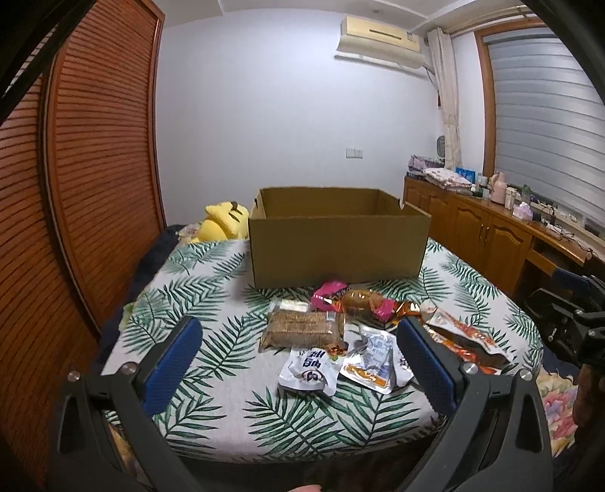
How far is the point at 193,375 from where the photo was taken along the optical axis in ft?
0.70

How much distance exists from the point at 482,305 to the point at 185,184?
7.460ft

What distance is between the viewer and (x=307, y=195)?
1.777 feet

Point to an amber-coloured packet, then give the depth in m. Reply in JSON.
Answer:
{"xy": [359, 300], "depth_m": 0.304}

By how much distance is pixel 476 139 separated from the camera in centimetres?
146.2

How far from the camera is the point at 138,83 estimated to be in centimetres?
65.8

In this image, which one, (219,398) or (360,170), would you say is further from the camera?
(360,170)

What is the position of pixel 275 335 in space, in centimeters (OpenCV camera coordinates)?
(-3.1, 9.9, 26.0)

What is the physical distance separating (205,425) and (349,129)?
2.26 metres

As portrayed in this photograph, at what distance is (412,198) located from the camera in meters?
2.09

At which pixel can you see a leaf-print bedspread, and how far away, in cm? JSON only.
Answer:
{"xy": [212, 273], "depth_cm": 41.5}

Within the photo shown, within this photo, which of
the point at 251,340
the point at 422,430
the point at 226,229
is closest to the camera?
the point at 422,430

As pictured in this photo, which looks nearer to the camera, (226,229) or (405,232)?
(405,232)

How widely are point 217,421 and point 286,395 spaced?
0.07 m

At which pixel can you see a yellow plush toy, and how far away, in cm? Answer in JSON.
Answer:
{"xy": [223, 223], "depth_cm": 98.2}

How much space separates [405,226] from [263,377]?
0.30 metres

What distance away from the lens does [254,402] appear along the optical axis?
0.630ft

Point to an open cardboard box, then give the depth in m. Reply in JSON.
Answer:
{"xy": [336, 246], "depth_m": 0.351}

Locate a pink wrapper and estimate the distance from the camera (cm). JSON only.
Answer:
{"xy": [328, 293], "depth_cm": 32.0}

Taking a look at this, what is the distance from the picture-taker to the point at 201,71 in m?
1.49

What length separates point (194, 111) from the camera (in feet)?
5.42

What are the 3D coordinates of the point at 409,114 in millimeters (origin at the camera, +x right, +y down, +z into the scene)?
(1111, -1409, 1894)
